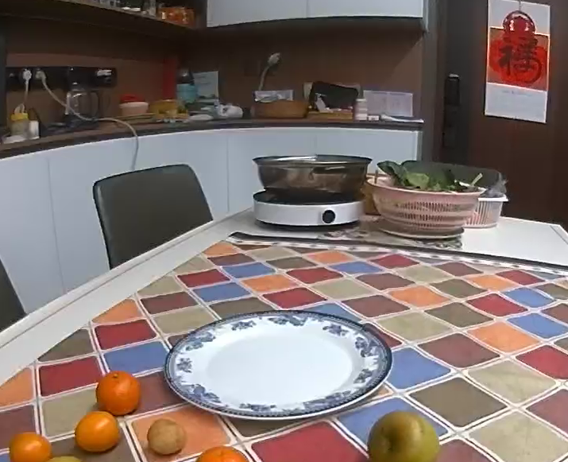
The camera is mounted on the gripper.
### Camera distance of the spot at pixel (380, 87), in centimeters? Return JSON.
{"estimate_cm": 235}

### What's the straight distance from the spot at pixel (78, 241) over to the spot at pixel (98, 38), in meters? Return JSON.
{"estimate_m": 1.07}

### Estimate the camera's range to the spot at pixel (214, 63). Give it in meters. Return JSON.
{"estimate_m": 2.58}

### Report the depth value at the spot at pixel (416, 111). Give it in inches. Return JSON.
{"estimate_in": 90}

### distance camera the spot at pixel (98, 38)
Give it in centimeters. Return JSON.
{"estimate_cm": 195}

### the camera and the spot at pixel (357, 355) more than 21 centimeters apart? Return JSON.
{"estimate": true}

